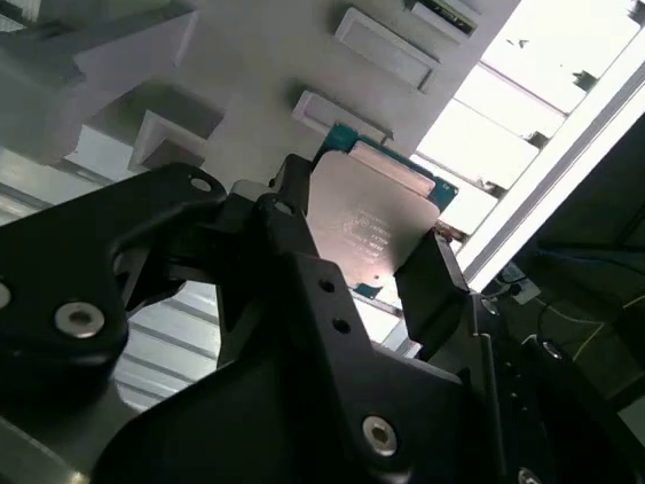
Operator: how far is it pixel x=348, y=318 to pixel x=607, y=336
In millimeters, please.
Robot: 1657 millimeters
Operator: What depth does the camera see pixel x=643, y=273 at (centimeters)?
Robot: 125.1 centimeters
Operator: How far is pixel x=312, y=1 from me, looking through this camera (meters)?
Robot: 0.232 meters
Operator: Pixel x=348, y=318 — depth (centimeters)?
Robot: 8.1 centimeters
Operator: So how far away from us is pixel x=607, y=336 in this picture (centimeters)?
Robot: 143.1 centimeters
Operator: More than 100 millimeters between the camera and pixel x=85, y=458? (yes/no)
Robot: no
